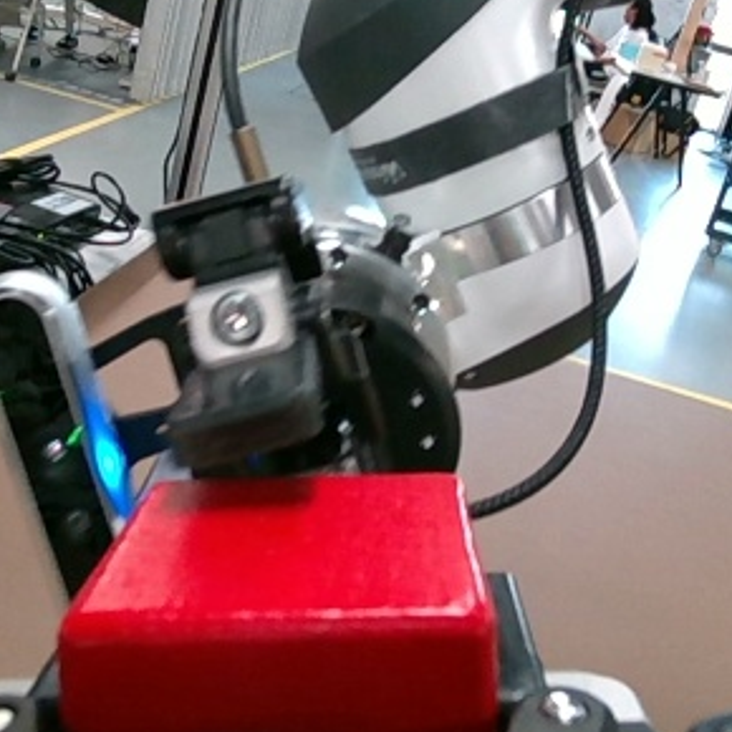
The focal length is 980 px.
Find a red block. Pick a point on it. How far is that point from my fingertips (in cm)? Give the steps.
Where the fingertips would meet: pixel (307, 625), depth ≈ 16.4 cm
Red block: pixel (278, 642), depth ≈ 11.3 cm
Forward = object depth - fingertip depth = 11.3 - 16.4 = -5.1 cm
Right of the fingertips ≈ 0.0 cm
Down from the fingertips ≈ -1.8 cm
Total distance = sqrt(forward^2 + right^2 + down^2) = sqrt((-5.1)^2 + 0.0^2 + (-1.8)^2) = 5.4 cm
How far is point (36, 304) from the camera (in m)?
0.20
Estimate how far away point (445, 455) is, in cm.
21.6
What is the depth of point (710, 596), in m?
0.91
